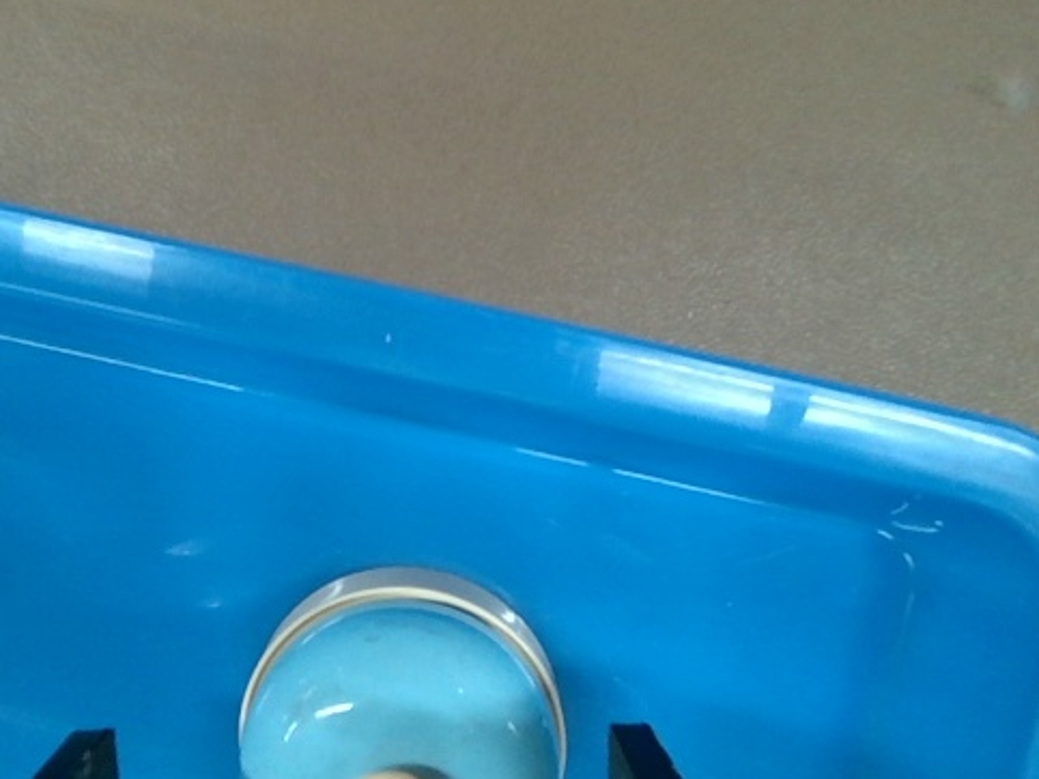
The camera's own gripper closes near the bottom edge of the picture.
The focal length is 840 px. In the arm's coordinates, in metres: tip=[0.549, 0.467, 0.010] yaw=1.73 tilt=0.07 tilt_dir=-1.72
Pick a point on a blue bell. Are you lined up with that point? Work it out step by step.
Blue bell: at (399, 747)
Spot straight below the gripper: (363, 741)
Offset right in the picture ≈ 0.010 m
Offset up in the picture ≈ 0.011 m
Picture right, in the arm's axes = (cos(yaw), sin(yaw)) = (cos(1.73), sin(1.73)) = (-0.159, 0.987)
Picture up, in the arm's axes = (-sin(yaw), cos(yaw)) = (-0.987, -0.159)
Move = offset right · picture right + offset up · picture up = 0.010 · (-0.159, 0.987) + 0.011 · (-0.987, -0.159) = (-0.012, 0.008) m
Target = tip + move = (0.549, 0.467) + (-0.012, 0.008) = (0.537, 0.475) m
Length of the move = √((-0.012)² + 0.008²) = 0.014 m
Lined up (within 0.02 m)? 0.014 < 0.02, so yes
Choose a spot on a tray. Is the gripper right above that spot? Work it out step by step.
Tray: at (373, 351)
Spot straight below the gripper: (363, 741)
Offset right in the picture ≈ 0.006 m
Offset up in the picture ≈ 0.075 m
Picture right, in the arm's axes = (cos(yaw), sin(yaw)) = (cos(1.73), sin(1.73)) = (-0.159, 0.987)
Picture up, in the arm's axes = (-sin(yaw), cos(yaw)) = (-0.987, -0.159)
Move = offset right · picture right + offset up · picture up = 0.006 · (-0.159, 0.987) + 0.075 · (-0.987, -0.159) = (-0.075, -0.006) m
Target = tip + move = (0.549, 0.467) + (-0.075, -0.006) = (0.474, 0.461) m
Length of the move = √((-0.075)² + (-0.006)²) = 0.075 m
Lined up (within 0.02 m)? 0.075 ≥ 0.02, so no
